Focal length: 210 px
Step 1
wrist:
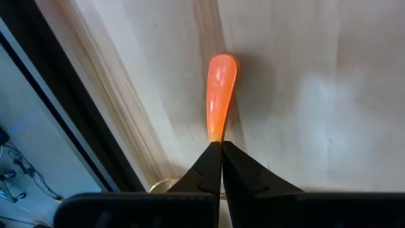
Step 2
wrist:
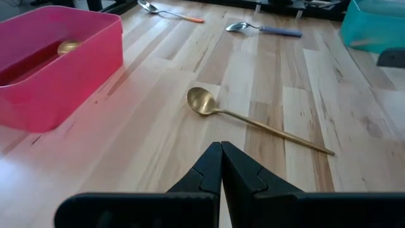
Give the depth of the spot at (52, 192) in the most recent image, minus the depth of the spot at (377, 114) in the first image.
9.2 centimeters
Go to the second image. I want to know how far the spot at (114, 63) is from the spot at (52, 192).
18.8 centimeters
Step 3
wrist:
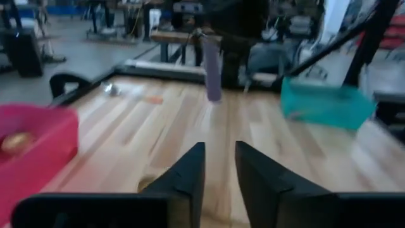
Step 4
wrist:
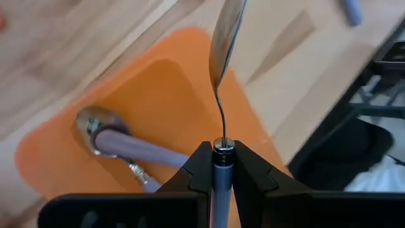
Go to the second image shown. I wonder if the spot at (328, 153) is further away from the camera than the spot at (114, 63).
No
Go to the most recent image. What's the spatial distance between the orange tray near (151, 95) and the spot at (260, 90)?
11.7 centimeters
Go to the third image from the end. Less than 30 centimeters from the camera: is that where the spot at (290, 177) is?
Yes
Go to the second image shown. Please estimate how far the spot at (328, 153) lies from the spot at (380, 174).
4.9 centimeters
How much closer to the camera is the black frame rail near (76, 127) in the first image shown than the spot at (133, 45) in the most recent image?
4.3 centimeters
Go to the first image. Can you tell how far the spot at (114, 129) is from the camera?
13.1 centimeters
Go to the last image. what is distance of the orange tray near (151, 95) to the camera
18.2 centimeters
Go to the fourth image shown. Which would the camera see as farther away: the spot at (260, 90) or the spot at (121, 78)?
The spot at (260, 90)
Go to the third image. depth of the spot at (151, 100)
51.7 centimeters
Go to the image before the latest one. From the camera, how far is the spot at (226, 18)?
19.7 centimeters
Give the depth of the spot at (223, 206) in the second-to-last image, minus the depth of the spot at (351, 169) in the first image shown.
16.5 centimeters
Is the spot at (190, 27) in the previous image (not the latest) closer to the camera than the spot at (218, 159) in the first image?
No
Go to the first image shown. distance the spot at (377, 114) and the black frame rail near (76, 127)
15.5 centimeters
